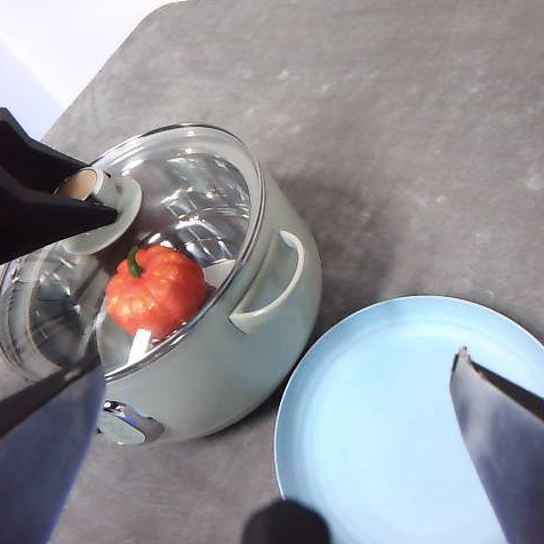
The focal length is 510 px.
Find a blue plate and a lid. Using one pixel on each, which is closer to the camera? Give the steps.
Blue plate: pixel (373, 453), depth ≈ 8.3 cm
Lid: pixel (197, 175), depth ≈ 45.0 cm
Compare the depths: 8.3 < 45.0
Closer to the camera: blue plate
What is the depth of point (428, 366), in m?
0.38
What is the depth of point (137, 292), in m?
0.40
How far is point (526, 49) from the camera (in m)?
0.51
